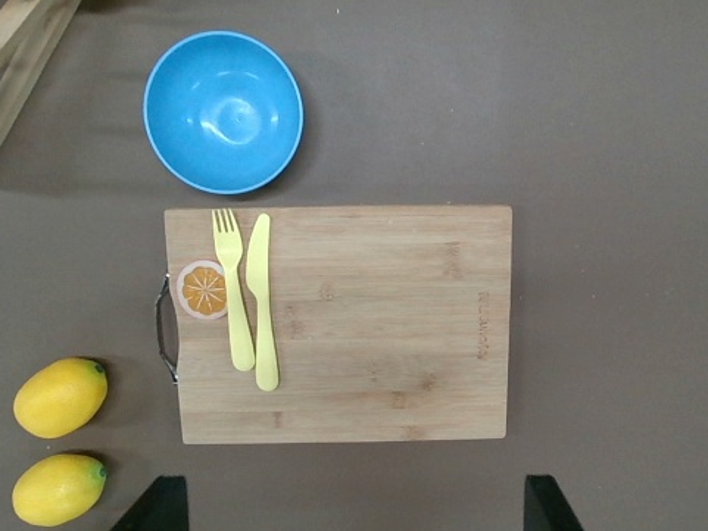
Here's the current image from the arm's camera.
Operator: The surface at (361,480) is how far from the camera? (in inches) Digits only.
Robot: 23.6
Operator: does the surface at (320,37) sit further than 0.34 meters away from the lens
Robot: Yes
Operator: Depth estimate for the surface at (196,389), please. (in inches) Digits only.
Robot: 22.7
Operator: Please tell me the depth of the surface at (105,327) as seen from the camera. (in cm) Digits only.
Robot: 58.3
